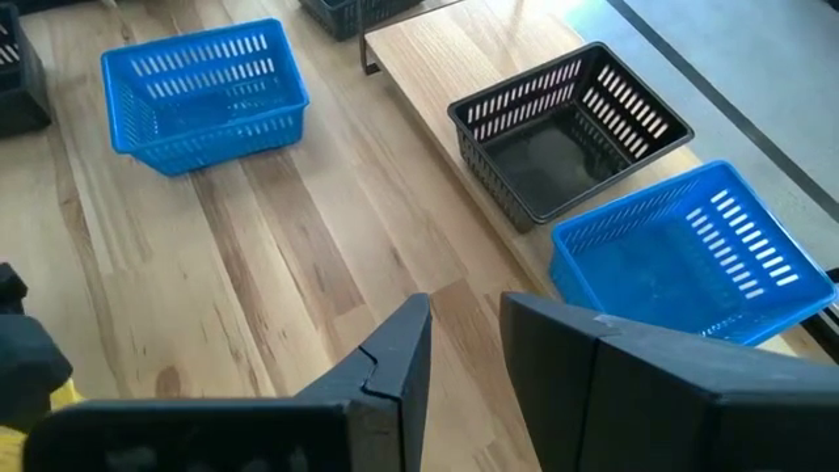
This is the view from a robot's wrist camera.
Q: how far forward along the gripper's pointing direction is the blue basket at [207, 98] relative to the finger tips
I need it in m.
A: 0.341 metres
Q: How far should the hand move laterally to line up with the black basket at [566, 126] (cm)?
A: right: 11.6 centimetres
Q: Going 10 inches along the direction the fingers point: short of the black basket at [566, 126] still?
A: yes
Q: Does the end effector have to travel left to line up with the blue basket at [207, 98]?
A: yes
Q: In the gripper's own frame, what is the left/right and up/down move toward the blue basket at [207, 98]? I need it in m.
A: left: 0.230 metres, up: 0.037 metres
